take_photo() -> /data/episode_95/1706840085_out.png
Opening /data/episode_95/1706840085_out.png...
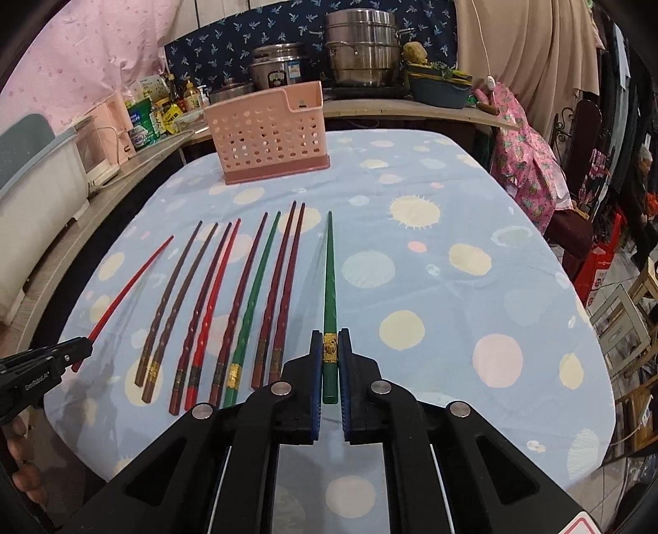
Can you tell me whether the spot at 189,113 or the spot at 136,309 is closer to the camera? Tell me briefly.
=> the spot at 136,309
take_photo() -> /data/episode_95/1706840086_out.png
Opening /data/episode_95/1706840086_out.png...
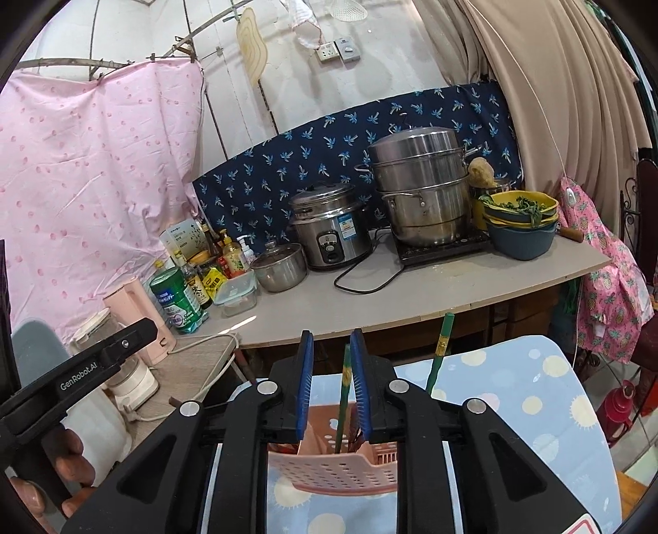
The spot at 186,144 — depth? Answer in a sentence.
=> The spot at 186,144 sits about 36.2 inches away.
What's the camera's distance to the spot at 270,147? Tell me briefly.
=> About 36.6 inches from the camera.
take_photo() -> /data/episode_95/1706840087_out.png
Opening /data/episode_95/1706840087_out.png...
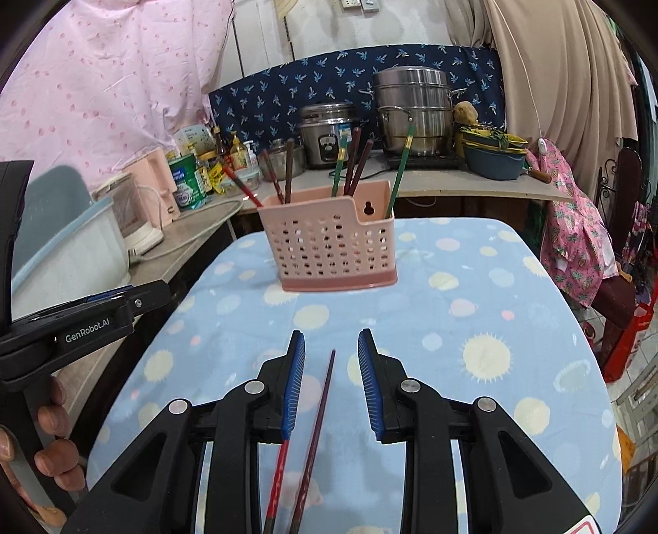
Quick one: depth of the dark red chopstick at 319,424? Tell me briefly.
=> 8.8 inches or so.
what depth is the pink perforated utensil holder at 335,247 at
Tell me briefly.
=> Close to 13.7 inches.
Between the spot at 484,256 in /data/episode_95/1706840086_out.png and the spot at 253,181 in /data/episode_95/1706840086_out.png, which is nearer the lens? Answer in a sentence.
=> I'd say the spot at 484,256 in /data/episode_95/1706840086_out.png.
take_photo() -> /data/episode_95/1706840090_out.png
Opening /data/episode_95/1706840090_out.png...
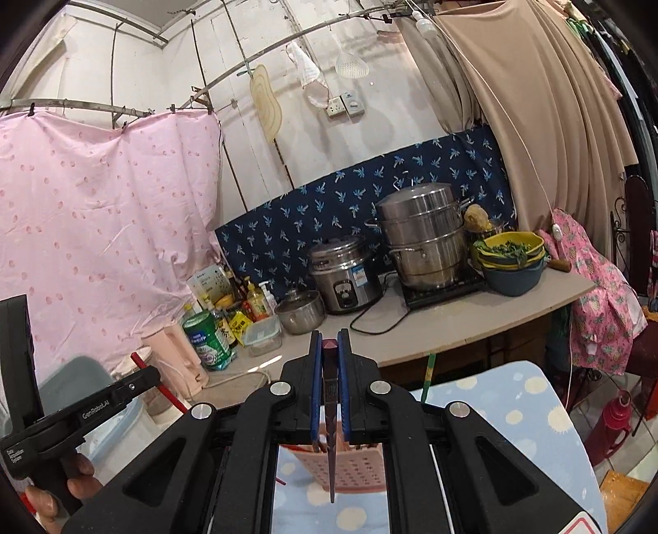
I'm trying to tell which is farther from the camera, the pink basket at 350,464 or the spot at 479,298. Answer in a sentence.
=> I think the spot at 479,298.
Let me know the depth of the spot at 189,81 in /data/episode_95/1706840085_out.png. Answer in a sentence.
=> The camera is 29.6 inches from the spot at 189,81 in /data/episode_95/1706840085_out.png.
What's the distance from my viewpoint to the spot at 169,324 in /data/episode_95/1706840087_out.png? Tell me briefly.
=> 15.3 inches.
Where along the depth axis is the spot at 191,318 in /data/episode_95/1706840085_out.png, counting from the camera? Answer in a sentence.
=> I'd say 8.4 inches.
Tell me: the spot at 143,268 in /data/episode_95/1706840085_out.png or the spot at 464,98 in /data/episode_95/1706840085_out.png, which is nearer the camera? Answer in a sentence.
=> The spot at 143,268 in /data/episode_95/1706840085_out.png is nearer the lens.
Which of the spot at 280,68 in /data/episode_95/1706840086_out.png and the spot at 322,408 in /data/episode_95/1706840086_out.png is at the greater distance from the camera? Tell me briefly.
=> Probably the spot at 280,68 in /data/episode_95/1706840086_out.png.
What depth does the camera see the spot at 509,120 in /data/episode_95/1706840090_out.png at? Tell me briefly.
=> Depth: 27.5 inches.
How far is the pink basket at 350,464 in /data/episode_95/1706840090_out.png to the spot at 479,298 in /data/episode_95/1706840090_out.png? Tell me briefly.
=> Around 24.8 inches.
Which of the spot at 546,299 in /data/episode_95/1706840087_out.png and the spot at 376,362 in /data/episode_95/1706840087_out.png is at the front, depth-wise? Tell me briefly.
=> Going with the spot at 376,362 in /data/episode_95/1706840087_out.png.
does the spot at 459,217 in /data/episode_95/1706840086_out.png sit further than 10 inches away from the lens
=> yep
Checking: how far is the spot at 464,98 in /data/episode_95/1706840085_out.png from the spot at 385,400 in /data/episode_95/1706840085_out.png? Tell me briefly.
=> Close to 37.3 inches.
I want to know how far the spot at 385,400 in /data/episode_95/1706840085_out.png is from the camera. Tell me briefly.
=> Estimated at 2.5 inches.
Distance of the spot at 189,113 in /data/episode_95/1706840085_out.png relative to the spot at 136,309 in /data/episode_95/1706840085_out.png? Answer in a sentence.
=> It's about 33.8 inches.
